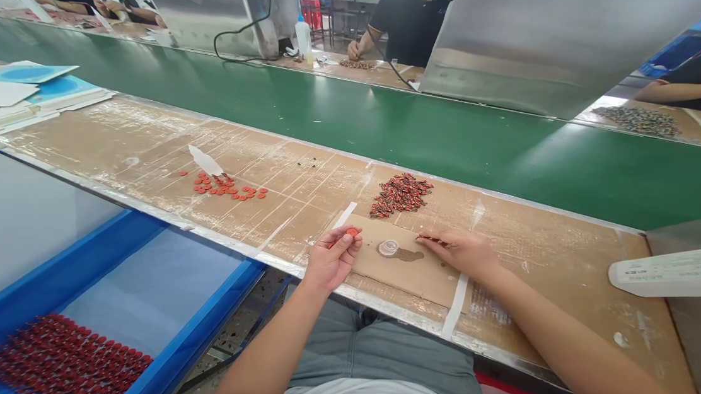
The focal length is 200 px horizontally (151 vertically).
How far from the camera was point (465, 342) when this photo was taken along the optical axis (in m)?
0.274

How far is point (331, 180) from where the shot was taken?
51.3 cm

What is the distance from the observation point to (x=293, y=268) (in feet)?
1.150

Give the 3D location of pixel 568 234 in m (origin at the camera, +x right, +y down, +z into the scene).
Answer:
(0.482, 0.109, 0.427)

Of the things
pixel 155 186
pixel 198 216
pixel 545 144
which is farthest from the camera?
pixel 545 144

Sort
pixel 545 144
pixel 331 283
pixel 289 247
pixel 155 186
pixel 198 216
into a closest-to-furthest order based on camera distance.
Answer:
pixel 331 283, pixel 289 247, pixel 198 216, pixel 155 186, pixel 545 144

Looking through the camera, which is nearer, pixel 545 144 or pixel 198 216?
pixel 198 216

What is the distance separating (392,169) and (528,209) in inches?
13.73

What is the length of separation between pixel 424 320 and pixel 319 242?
0.242 metres

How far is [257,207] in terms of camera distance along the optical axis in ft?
1.478

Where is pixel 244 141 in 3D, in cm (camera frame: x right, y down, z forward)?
(-31.9, -21.8, 62.0)

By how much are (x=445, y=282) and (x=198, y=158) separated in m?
0.622

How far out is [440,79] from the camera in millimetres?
834

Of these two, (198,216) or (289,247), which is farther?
(198,216)

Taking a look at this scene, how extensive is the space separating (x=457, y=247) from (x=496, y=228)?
19.8 centimetres

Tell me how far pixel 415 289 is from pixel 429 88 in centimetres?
98.7

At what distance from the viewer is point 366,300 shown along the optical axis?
0.314 meters

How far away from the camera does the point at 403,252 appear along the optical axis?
1.215 feet

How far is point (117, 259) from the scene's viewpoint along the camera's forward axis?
0.578 metres

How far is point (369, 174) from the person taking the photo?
0.528m

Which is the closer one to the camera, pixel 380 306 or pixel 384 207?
pixel 380 306

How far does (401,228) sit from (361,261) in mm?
125

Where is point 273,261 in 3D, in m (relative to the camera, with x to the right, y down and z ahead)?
(-0.144, 0.161, 0.356)
